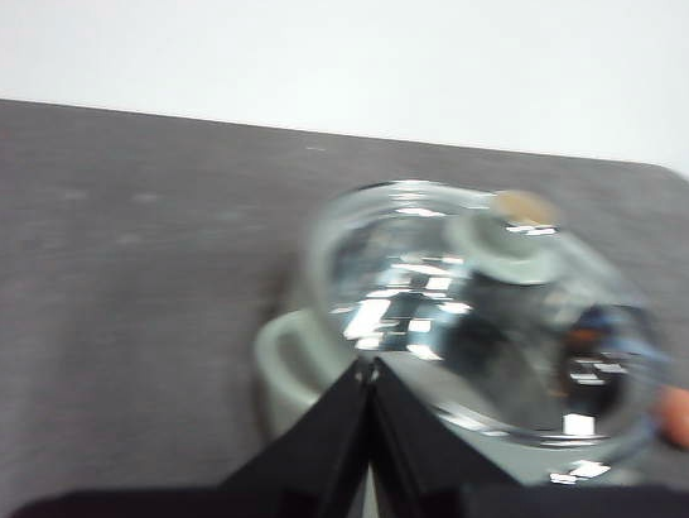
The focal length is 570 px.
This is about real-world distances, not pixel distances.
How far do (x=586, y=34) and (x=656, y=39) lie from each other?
0.460 feet

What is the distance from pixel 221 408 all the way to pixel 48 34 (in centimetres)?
50.6

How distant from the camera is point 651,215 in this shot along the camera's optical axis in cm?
90.3

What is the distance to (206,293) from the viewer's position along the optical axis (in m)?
0.503

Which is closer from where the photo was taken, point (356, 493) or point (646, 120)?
point (356, 493)

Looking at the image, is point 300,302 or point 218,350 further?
point 218,350

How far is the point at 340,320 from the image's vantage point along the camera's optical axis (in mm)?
302

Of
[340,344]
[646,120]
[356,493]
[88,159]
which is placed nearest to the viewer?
[356,493]

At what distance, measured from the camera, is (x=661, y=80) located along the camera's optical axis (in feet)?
3.192

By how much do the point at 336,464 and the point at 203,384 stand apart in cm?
35.7

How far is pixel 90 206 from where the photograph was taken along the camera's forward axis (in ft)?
1.850

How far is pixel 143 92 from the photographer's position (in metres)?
0.739

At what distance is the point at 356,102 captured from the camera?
2.749ft

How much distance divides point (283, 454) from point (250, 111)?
0.756 meters

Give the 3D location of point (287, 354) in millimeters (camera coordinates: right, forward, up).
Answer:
(-31, 312, -52)

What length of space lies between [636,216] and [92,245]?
2.549 feet

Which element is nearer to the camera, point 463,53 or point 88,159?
point 88,159

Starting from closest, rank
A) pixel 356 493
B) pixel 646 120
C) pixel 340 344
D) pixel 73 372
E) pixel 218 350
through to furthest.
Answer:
pixel 356 493 → pixel 340 344 → pixel 73 372 → pixel 218 350 → pixel 646 120

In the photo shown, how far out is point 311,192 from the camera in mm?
691

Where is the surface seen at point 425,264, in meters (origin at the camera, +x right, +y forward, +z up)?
(0.063, 0.439, -0.004)

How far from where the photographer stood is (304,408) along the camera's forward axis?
0.275m

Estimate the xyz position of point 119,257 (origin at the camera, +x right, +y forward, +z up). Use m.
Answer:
(-0.198, 0.515, 0.002)

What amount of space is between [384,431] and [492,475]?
0.024 m
